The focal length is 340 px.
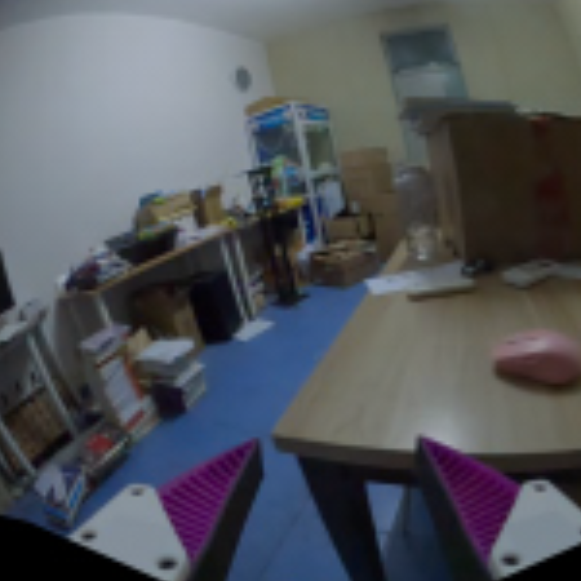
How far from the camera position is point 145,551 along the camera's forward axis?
0.064 meters

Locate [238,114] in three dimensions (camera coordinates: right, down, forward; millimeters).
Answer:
(-628, -1965, 3389)

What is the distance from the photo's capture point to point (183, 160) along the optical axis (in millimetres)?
2746

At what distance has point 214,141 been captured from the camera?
10.138ft

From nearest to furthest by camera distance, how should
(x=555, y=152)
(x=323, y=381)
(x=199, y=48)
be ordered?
(x=323, y=381), (x=555, y=152), (x=199, y=48)

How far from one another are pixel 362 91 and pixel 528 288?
12.899ft

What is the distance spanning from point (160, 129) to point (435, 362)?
9.494 feet

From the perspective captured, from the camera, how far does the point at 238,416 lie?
1.519 m

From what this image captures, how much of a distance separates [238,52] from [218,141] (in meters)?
1.406

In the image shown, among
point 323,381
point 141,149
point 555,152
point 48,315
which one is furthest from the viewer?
point 141,149

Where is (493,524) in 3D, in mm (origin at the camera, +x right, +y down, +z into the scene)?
(60, 71, 70)

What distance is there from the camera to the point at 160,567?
0.061 metres

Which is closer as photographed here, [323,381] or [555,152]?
[323,381]

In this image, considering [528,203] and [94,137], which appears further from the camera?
[94,137]

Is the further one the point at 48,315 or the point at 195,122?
the point at 195,122

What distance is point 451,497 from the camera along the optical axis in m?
0.093

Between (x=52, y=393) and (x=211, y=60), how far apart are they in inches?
133.50

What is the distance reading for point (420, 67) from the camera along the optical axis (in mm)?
3121

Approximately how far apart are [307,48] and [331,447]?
4.693 meters

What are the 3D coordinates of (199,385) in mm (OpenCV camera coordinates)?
(-495, 494, 1717)

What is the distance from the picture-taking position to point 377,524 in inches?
31.56

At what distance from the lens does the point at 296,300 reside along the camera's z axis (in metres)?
2.782

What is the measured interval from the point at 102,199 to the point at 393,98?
3.253 meters
